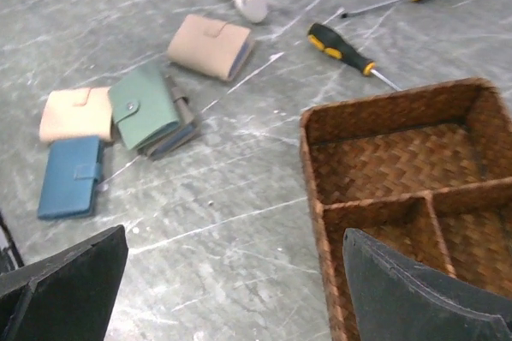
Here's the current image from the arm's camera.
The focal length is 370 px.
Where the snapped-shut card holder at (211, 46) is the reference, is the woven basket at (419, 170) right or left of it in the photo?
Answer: right
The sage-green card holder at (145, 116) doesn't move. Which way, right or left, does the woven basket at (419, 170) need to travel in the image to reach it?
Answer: left
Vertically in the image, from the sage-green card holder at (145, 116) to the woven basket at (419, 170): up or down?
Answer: down
